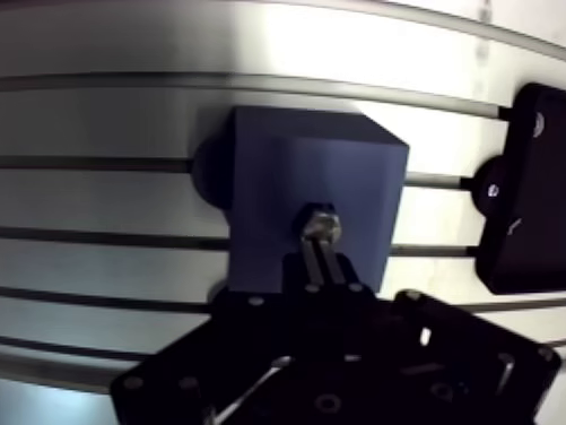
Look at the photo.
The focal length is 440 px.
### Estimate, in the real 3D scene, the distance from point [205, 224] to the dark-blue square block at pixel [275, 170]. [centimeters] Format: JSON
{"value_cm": 9.7}

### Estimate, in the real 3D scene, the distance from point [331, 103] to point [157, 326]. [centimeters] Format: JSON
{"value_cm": 18.9}

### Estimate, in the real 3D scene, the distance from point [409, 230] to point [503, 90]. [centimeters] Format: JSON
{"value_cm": 11.1}

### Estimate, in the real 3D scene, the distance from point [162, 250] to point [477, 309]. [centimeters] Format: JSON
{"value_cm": 24.4}

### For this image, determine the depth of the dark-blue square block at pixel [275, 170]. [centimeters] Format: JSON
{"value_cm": 17.8}

